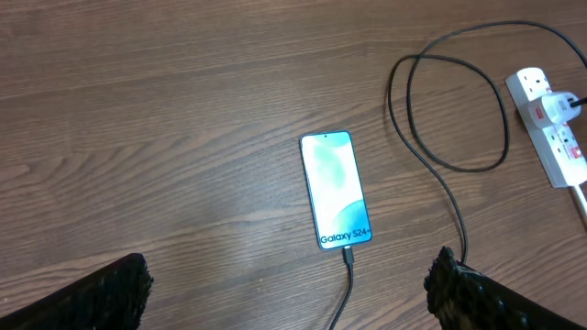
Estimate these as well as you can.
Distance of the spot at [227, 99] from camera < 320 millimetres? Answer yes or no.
No.

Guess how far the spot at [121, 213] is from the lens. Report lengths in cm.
35.8

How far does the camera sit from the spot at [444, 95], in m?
0.489

